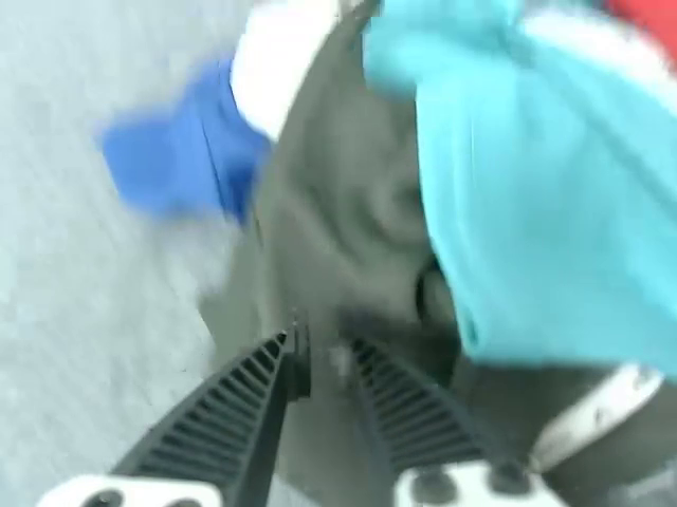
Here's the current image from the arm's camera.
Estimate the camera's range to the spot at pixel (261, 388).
~10.2 cm.

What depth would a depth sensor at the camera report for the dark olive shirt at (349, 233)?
~15.2 cm.

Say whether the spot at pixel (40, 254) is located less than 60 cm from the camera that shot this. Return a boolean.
True

